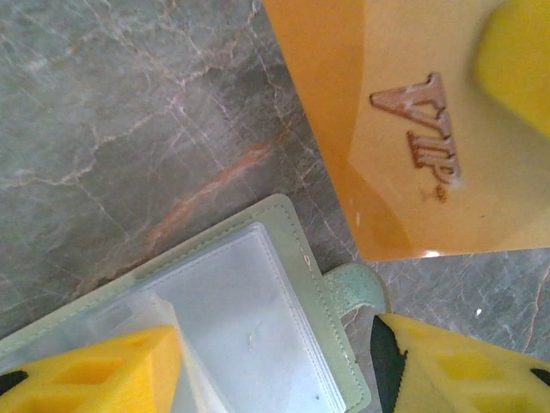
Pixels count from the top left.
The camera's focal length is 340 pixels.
Query: How far from the camera would you say the surface at (x=540, y=120) is (cm)? Digits only.
Result: 6.1
Query: Judge whether the surface at (x=58, y=322) lies more than 4 centimetres away from the camera.
Result: Yep.
Query: How distant is the surface at (x=271, y=206) from the surface at (x=458, y=375) (cm)? Digits only.
Result: 7.7
Query: Where along the depth axis is the surface at (x=469, y=242), counting from the camera (cm)? Digits only.
Result: 9.1
Query: Range to the surface at (x=219, y=41) (cm)? Digits only.
Result: 11.2
Query: What distance is the surface at (x=277, y=150) from the camera at (cm)? Digits only.
Result: 12.5
Query: Identify whichever of the surface at (x=271, y=206) and the surface at (x=458, y=375) lies farther from the camera.
Result: surface at (x=271, y=206)
